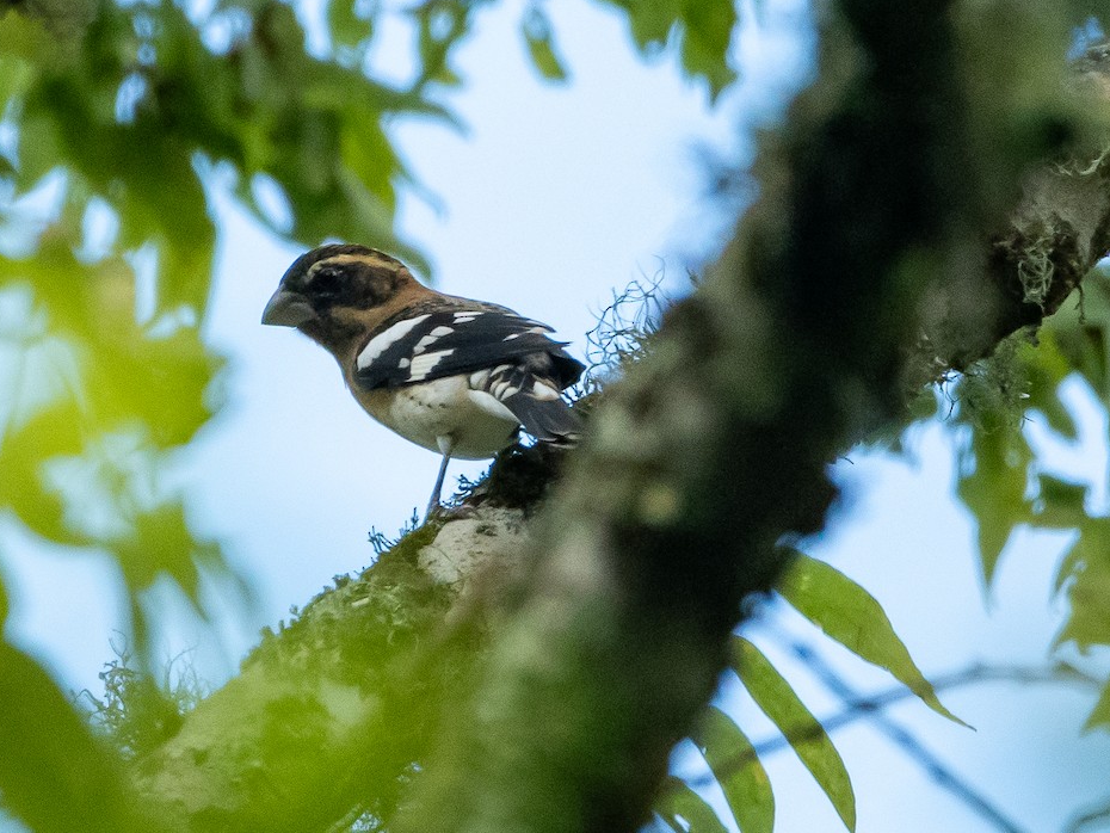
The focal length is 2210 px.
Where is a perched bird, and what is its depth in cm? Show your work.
Position in the image: (429, 356)
Endpoints: (283, 278), (574, 430)
Span in the image = sqrt((574 - 283)^2 + (430 - 278)^2) = 328 px
True span: about 13.5 cm
Distance = focal length * true span / span in the image = 2210 * 13.5 / 328 = 91.0 cm
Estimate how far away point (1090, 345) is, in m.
0.81
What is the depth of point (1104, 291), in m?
0.79
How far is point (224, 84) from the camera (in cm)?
75.2
